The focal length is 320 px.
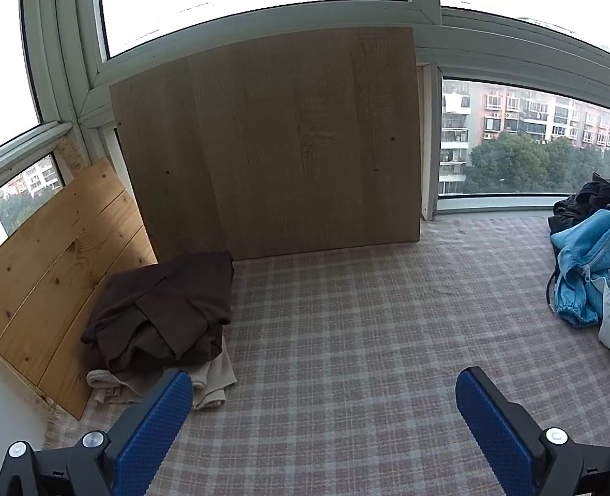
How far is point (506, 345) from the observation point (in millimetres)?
371

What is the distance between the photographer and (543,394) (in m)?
0.293

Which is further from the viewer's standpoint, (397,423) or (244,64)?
(244,64)

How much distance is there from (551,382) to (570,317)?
12.8 cm

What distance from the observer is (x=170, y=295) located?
0.446 metres

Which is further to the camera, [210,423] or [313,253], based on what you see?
[313,253]

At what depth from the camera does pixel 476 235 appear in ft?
1.946

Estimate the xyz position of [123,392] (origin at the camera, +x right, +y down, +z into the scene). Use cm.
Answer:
(-28.0, 21.1, 38.8)

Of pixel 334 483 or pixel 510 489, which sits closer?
pixel 510 489

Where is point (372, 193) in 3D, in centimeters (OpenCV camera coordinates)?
(12.2, -10.0, 56.5)

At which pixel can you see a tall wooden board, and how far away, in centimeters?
(272, 143), 53.0 centimeters

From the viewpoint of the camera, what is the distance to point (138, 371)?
15.23 inches

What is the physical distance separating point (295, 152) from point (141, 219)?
393 millimetres

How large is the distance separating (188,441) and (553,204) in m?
0.925

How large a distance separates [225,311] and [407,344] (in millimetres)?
253

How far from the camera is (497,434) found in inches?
2.61

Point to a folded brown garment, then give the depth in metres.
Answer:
(163, 307), 0.424 metres

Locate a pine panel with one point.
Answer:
[45,282]

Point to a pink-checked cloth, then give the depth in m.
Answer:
(355,318), 0.466 m

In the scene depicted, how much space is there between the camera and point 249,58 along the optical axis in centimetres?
45.9

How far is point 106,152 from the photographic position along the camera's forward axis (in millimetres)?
586
